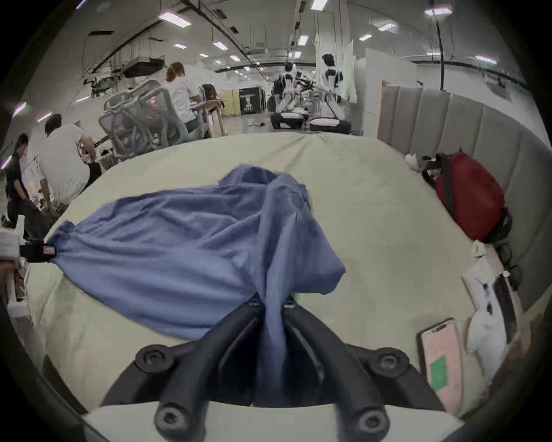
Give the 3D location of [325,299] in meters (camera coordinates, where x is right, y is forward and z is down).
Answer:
(0.059, 0.175, 0.092)

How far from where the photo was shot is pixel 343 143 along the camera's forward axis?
647mm

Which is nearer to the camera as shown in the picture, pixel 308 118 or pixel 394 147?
pixel 394 147

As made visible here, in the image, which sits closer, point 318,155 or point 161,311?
point 161,311

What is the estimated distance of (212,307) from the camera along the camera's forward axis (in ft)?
0.452

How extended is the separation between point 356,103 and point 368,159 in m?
3.040

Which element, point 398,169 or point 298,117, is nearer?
point 398,169

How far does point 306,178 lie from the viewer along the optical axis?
386mm

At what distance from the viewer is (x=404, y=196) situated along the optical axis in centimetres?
32.5

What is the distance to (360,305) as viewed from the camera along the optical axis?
0.536 ft

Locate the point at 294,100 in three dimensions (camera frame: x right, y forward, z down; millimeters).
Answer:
(398, 2939, -2624)

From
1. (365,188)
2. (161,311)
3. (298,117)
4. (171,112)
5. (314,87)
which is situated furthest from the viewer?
(298,117)

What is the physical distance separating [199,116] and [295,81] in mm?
2406

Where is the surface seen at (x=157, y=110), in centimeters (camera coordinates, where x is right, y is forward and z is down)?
(-92.6, 85.7, -86.5)

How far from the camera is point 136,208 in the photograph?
0.916 feet

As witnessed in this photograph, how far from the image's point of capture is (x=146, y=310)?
5.04 inches

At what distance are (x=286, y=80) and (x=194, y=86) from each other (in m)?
2.258

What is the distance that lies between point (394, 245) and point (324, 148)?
0.485 metres

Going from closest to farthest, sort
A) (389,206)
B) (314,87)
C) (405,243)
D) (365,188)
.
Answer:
1. (405,243)
2. (389,206)
3. (365,188)
4. (314,87)

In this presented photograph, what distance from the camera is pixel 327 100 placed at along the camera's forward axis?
2175 millimetres

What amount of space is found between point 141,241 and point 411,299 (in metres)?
0.408

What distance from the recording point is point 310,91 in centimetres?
259.5

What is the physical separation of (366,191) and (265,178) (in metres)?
0.234
